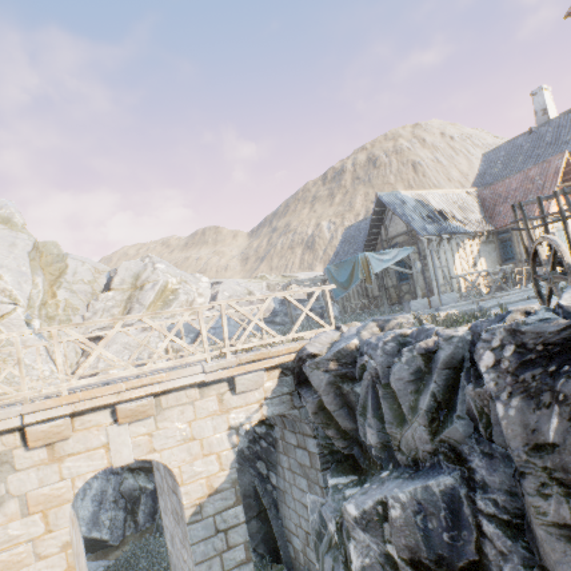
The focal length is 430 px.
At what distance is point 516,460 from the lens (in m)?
4.34

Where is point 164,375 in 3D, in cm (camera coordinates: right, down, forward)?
(-223, 170, 806)

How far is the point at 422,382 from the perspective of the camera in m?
5.93

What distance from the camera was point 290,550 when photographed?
11.7 m

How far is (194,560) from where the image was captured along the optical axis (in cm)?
801

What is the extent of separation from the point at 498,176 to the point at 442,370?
26752 millimetres

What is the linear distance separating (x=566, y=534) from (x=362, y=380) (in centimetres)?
389

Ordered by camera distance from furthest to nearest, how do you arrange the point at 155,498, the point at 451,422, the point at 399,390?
the point at 155,498
the point at 399,390
the point at 451,422

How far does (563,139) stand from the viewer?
81.1ft

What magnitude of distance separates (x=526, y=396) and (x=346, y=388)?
3687 millimetres

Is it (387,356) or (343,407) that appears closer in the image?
(387,356)

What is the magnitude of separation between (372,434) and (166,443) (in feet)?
12.9

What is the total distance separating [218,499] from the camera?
27.5ft

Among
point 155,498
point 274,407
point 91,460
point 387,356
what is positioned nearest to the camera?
point 387,356

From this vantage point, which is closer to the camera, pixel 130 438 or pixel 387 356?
pixel 387 356

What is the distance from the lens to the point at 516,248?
21.9m

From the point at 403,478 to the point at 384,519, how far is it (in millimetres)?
616

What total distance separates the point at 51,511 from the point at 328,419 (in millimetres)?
5017

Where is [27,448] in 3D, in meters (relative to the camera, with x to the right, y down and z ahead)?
(-4.27, 2.74, 7.25)

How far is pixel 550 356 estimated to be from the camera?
13.6 feet

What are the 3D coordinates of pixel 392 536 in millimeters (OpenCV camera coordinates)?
(1489, 3461, 5665)

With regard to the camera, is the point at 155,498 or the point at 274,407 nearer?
the point at 274,407

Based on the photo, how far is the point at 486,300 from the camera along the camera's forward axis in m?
15.7
